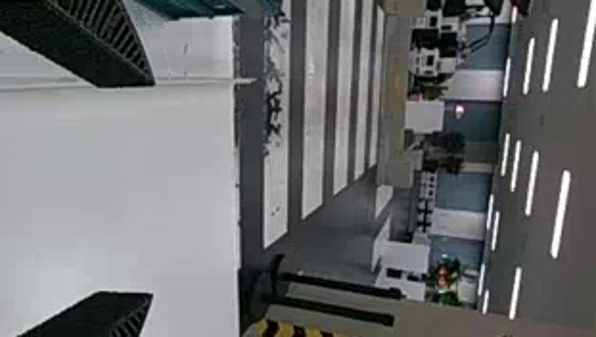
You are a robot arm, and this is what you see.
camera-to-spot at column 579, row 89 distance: 5.70 m.
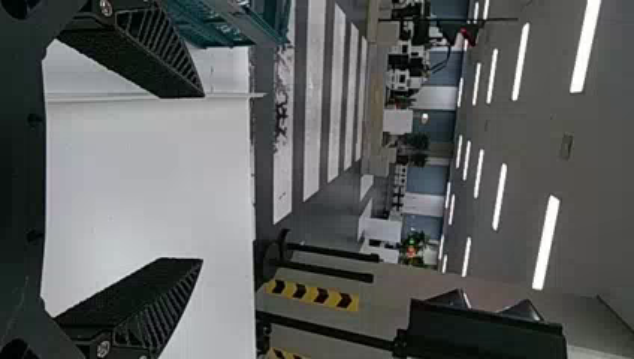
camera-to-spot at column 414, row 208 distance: 12.95 m.
